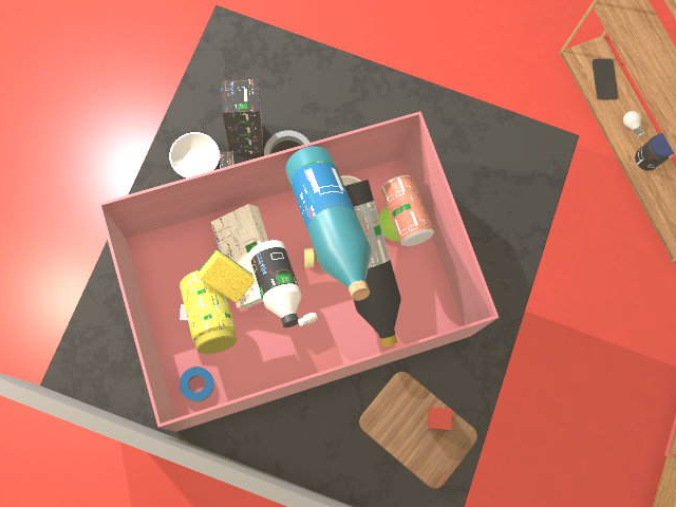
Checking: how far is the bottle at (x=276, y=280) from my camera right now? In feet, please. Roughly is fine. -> ~5 feet
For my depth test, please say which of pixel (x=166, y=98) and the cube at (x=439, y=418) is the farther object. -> pixel (x=166, y=98)
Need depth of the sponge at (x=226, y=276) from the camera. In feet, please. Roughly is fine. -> ~5 feet
